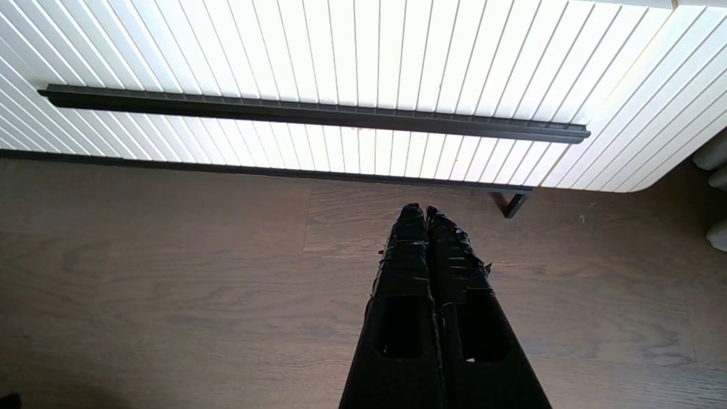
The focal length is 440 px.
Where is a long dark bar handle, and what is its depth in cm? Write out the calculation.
Position in the image: (314, 114)
Endpoints: (40, 94), (590, 135)
Size in pixels = √((590 − 40)² + (135 − 94)²) = 552 px
Actual size ≈ 57.9 cm
Depth = focal length × actual size / size in pixels = 440 × 57.9 / 552 = 46.2 cm
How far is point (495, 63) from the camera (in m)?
0.39
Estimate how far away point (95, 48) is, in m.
0.40
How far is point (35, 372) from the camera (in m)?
0.64
